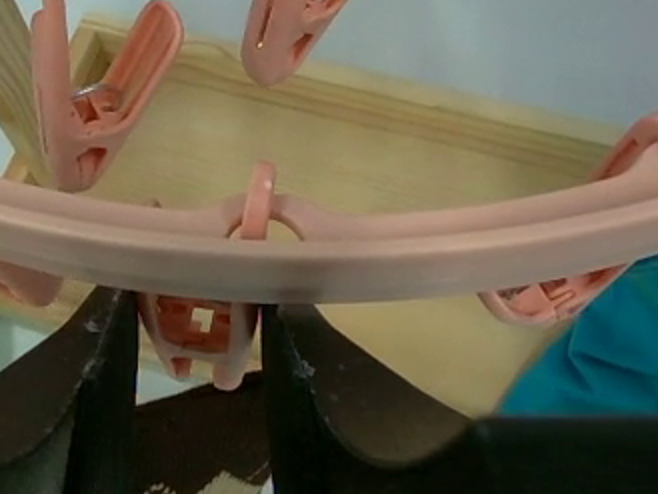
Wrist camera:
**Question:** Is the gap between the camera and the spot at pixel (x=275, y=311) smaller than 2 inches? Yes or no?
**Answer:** no

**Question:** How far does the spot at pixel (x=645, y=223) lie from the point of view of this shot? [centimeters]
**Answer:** roughly 11.5 centimeters

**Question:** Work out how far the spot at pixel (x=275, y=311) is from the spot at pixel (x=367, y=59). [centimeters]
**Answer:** roughly 52.8 centimeters

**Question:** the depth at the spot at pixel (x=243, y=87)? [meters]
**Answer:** roughly 0.584 meters

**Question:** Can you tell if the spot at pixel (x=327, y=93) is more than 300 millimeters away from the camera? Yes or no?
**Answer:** yes

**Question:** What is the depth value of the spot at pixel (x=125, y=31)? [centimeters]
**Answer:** roughly 56.5 centimeters

